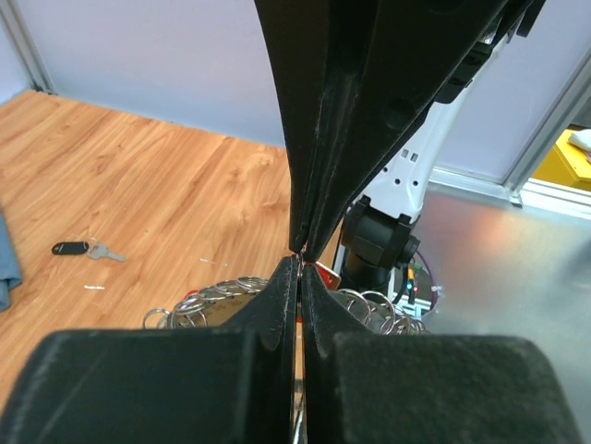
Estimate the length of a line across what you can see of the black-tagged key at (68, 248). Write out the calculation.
Physical span ~ 5.0 cm
Edge pixels: (52, 248), (88, 248)
Span in the image = 88 - 52 = 36 px
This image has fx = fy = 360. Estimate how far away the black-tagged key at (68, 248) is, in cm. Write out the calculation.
Depth = focal length * physical span / span in the image = 360 * 5.0 / 36 = 50.0 cm
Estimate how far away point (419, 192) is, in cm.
37.7
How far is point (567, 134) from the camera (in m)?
1.062
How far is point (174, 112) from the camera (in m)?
0.779
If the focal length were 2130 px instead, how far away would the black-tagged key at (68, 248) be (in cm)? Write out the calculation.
Depth = focal length * physical span / span in the image = 2130 * 5.0 / 36 = 295.8 cm
